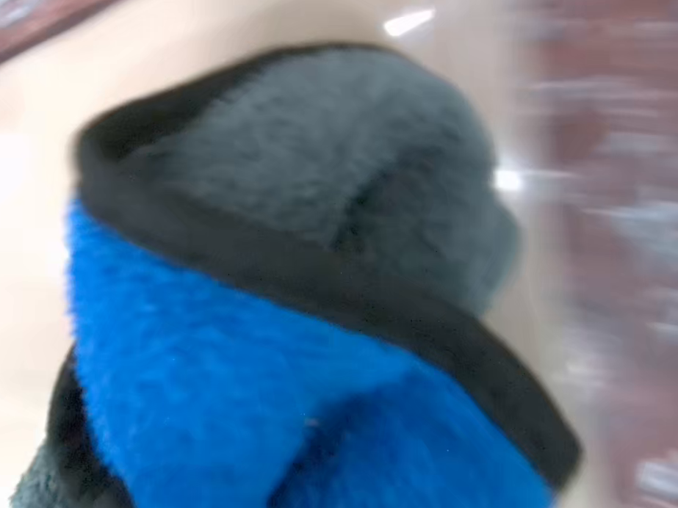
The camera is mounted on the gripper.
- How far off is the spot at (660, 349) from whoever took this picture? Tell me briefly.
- Depth: 5.6 inches.
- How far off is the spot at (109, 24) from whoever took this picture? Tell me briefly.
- Depth: 5.2 inches.
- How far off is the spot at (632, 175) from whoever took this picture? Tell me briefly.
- Depth: 5.3 inches.
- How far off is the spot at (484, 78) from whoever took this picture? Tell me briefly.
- Depth: 5.2 inches.
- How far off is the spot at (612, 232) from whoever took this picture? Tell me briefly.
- Depth: 5.4 inches.
